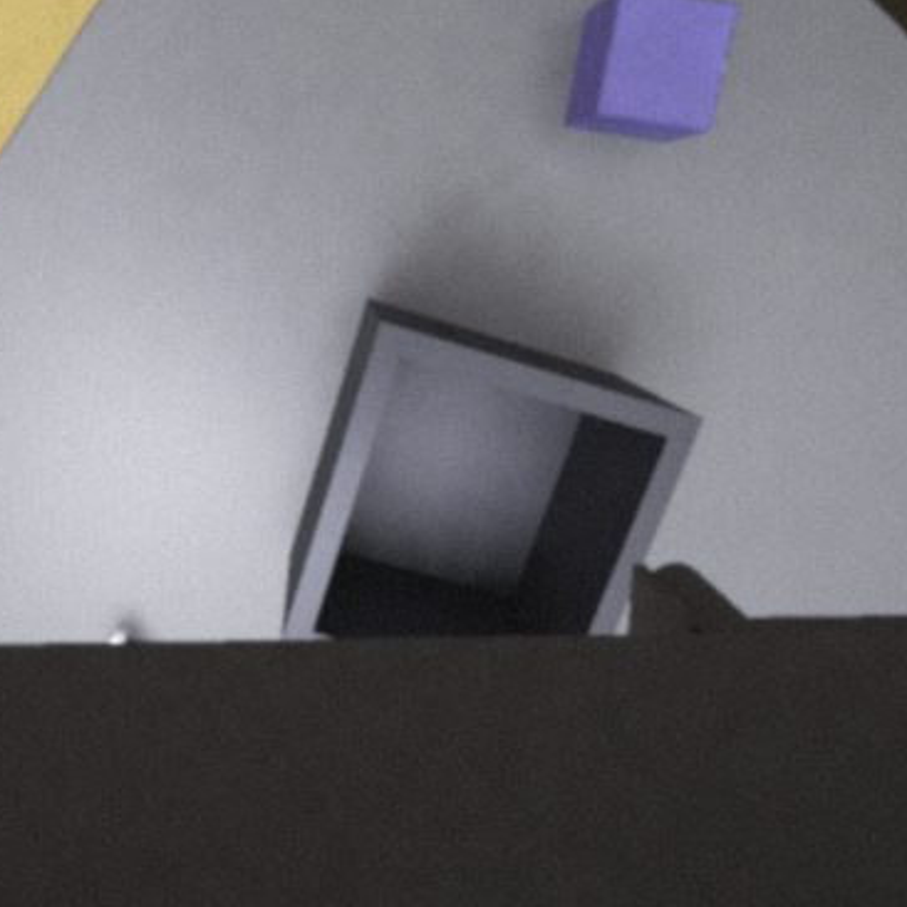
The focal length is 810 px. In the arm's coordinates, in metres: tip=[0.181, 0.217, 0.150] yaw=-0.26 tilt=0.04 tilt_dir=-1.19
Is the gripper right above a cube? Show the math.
Cube: at (650, 65)
Going straight down, the gripper lands at: (305, 388)
Offset right in the image ≈ 0.104 m
Offset up in the image ≈ 0.103 m
Image right, in the arm's axes = (cos(yaw), sin(yaw)) = (cos(-0.26), sin(-0.26)) = (0.966, -0.257)
Image up, in the arm's axes = (-sin(yaw), cos(yaw)) = (0.257, 0.966)
Move = offset right · image right + offset up · image up = 0.104 · (0.966, -0.257) + 0.103 · (0.257, 0.966) = (0.127, 0.073) m
Target = tip + move = (0.181, 0.217) + (0.127, 0.073) = (0.308, 0.290) m
Length of the move = √(0.127² + 0.073²) = 0.146 m
Lined up (within 0.02 m)? 0.146 ≥ 0.02, so no
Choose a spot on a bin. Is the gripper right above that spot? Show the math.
Bin: at (479, 489)
Going straight down, the gripper lands at: (305, 388)
Offset right in the image ≈ 0.064 m
Offset up in the image ≈ -0.038 m
Image right, in the arm's axes = (cos(yaw), sin(yaw)) = (cos(-0.26), sin(-0.26)) = (0.966, -0.257)
Image up, in the arm's axes = (-sin(yaw), cos(yaw)) = (0.257, 0.966)
Move = offset right · image right + offset up · image up = 0.064 · (0.966, -0.257) + (-0.038) · (0.257, 0.966) = (0.052, -0.053) m
Target = tip + move = (0.181, 0.217) + (0.052, -0.053) = (0.233, 0.164) m
Length of the move = √(0.052² + (-0.053)²) = 0.074 m
Lined up (within 0.02 m)? 0.074 ≥ 0.02, so no
